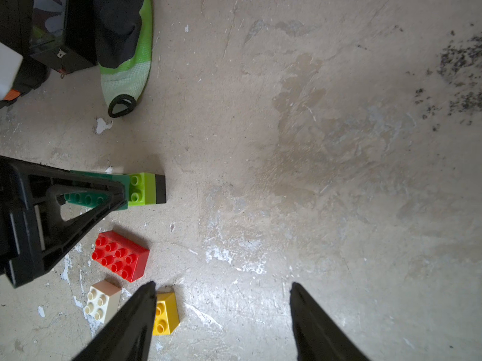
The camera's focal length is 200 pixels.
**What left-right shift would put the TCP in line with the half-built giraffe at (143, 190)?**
Left 7.8 cm

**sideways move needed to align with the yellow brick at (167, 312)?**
Left 5.5 cm

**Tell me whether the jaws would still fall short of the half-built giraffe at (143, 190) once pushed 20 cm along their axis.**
No

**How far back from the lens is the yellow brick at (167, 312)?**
21.3 cm

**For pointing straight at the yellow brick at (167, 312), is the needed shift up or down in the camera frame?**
Down

